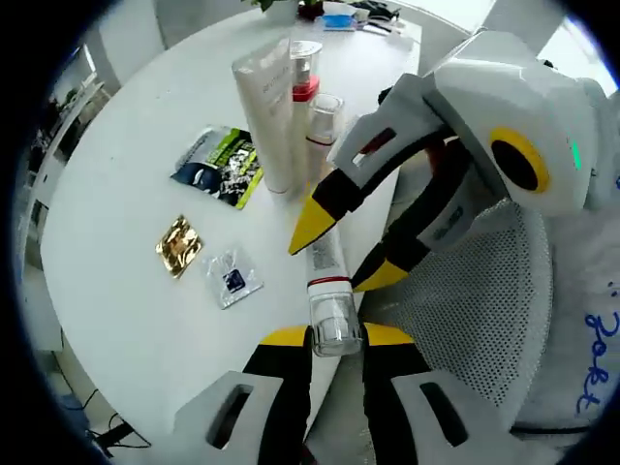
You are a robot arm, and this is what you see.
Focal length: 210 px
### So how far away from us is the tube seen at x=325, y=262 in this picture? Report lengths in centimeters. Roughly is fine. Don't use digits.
fourteen centimetres

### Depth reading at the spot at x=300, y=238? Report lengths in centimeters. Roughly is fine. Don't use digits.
thirteen centimetres

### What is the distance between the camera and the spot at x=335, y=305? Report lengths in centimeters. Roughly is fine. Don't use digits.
twelve centimetres

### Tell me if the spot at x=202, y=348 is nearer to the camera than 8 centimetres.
no

